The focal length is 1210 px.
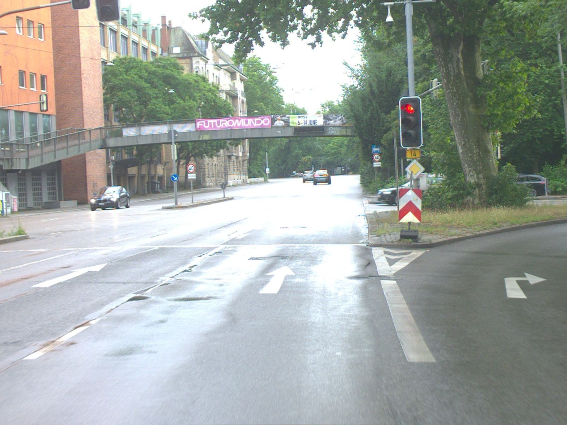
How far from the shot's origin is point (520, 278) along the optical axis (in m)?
19.4

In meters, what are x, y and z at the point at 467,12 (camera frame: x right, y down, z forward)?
(6.73, -7.28, 44.35)

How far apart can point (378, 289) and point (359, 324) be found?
12.4 ft

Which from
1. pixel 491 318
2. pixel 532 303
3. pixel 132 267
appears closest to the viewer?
pixel 491 318

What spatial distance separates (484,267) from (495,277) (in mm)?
2274

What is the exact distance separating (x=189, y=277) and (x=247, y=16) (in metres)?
21.7

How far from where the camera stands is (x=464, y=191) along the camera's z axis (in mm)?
44737

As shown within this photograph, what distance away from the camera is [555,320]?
44.4 feet

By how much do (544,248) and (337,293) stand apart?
11.7 metres

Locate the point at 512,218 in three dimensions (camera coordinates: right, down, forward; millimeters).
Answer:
(6759, 169, 35786)

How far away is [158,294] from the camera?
16254mm

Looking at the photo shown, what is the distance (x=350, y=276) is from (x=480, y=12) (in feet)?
93.5

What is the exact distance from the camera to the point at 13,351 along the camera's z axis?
35.8 feet

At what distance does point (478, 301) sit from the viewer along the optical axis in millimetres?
15703

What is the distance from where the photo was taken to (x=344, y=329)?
12379 millimetres

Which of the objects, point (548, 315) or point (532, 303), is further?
point (532, 303)

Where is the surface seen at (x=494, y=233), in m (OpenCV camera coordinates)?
(5.42, 0.53, 31.14)

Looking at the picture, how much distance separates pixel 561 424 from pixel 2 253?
20.3 meters

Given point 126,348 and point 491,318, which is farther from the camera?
point 491,318

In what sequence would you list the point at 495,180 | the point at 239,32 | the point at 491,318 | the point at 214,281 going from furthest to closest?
the point at 495,180 → the point at 239,32 → the point at 214,281 → the point at 491,318

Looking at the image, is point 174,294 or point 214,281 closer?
point 174,294

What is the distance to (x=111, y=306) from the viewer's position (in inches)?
590

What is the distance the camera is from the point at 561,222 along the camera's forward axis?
36621mm
